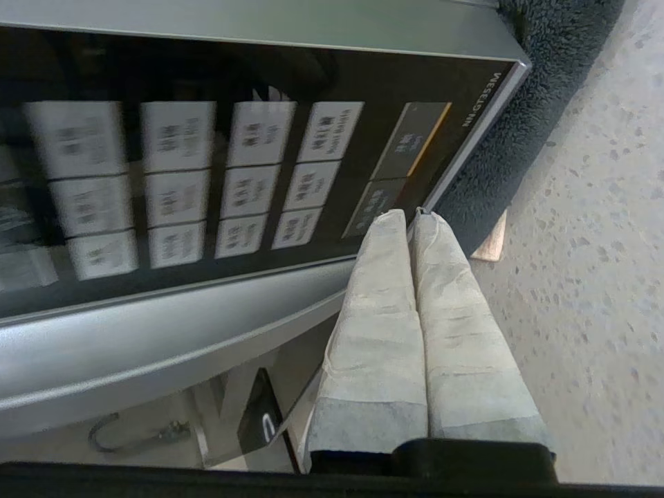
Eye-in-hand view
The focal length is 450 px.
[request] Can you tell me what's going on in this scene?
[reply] A gripper with two pale, wrapped fingers is close to the front of a silver and black appliance with rows of labelled buttons. A dark fuzzy cloth lies along the appliance's edge, next to a pale speckled surface.
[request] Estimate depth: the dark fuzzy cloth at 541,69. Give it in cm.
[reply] Approx. 14.0 centimetres
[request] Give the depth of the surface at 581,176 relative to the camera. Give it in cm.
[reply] Approx. 14.7 centimetres
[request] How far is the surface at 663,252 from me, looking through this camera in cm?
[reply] Approx. 12.7 centimetres
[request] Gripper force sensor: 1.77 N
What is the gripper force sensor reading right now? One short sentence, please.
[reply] The gripper force sensor reads 1.77 N.
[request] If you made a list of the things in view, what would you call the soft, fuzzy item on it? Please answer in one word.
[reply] Cloth
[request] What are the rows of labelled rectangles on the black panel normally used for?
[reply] Choosing the appliance's settings
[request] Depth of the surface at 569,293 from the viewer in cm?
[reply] Approx. 15.9 centimetres
